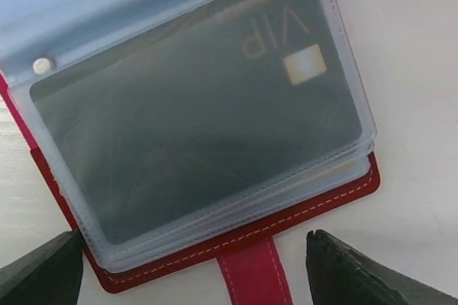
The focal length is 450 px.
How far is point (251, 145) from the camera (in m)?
0.14
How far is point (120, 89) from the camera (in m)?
0.12
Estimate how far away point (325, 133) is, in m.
0.14
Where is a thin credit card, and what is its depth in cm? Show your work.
Position in the image: (207, 108)
Edges: (70, 171), (337, 48)
Size in pixels = √((337 - 70)² + (171 - 48)²) = 294 px
Actual size ≈ 8.5 cm
Distance = focal length · actual size / size in pixels = 450 · 8.5 / 294 = 13.0 cm
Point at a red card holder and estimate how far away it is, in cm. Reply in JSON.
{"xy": [240, 247], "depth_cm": 15.7}
